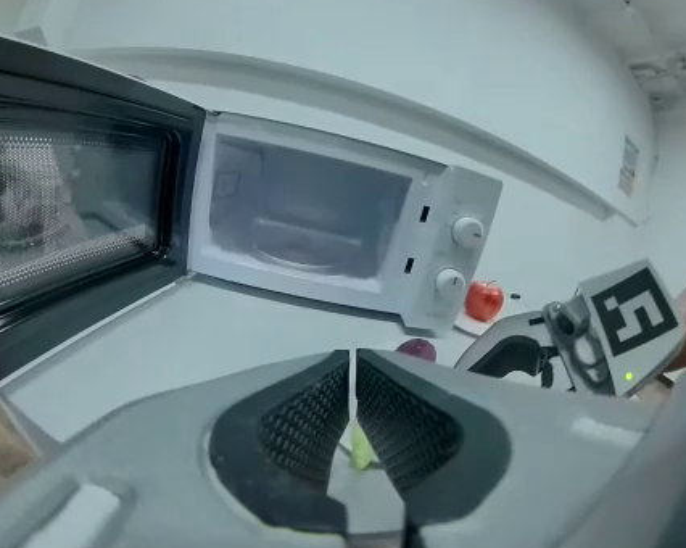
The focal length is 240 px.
Which one is closer up, the point at (179, 197) or the point at (205, 100)?

point at (179, 197)

Which one is deeper in the image, the point at (321, 21) or the point at (385, 453)?

point at (321, 21)

Find the distance between the point at (144, 124) and the camera. Use inches. Digits only.

7.0

Depth reading at the point at (216, 160) in inches? Digits only.

11.9

Distance between the point at (216, 160) and the point at (321, 21) please
Use inches. Digits only.

50.7

What's the distance from my viewpoint to the point at (330, 60) in inches? Digits only.

38.1

